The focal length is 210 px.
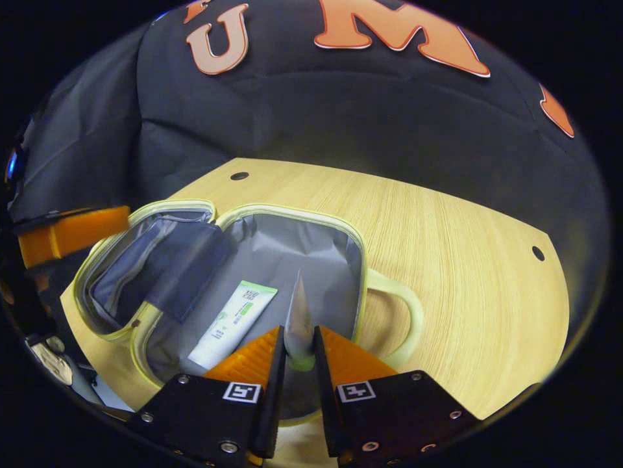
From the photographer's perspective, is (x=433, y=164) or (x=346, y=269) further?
(x=433, y=164)

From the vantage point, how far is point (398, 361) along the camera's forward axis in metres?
0.157

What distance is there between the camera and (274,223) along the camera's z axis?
288 mm

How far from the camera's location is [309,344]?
12.3 cm

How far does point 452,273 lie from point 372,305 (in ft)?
0.534

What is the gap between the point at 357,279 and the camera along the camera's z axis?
257 millimetres

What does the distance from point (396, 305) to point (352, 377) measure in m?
0.194

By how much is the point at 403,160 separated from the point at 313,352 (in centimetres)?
52.5

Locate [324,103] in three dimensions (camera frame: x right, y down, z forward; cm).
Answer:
(4.2, -36.4, 43.6)

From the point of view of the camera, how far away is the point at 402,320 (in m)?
0.231

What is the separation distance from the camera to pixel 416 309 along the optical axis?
0.207 m

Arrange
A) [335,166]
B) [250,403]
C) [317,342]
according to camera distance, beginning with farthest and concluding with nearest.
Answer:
[335,166], [317,342], [250,403]

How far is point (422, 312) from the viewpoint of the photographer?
0.675ft

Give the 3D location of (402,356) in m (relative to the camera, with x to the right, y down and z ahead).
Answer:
(0.092, 0.129, 0.161)

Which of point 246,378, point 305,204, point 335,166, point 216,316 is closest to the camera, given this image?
point 246,378

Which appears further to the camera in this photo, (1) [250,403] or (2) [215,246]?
(2) [215,246]

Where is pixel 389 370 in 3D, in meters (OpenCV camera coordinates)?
(0.043, 0.077, 0.083)

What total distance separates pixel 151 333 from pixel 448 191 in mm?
678

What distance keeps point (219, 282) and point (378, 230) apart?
0.276 metres

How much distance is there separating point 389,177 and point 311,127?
0.843 feet

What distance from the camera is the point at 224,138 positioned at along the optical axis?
55.0 cm

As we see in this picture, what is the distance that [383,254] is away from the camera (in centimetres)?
32.3

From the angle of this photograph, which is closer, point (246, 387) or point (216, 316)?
point (246, 387)
